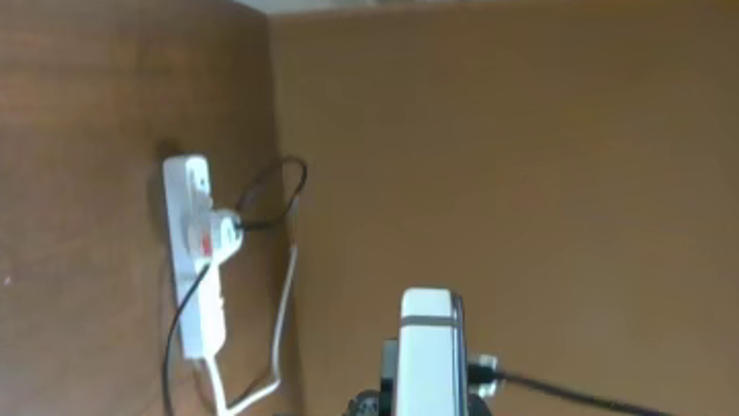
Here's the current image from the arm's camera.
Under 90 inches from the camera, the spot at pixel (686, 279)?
yes
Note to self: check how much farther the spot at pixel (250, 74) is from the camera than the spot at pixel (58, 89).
17.1 inches
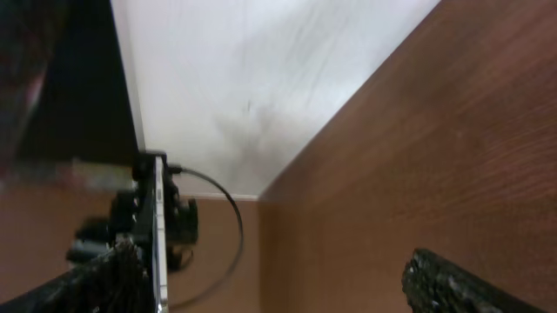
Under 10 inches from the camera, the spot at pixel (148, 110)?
no
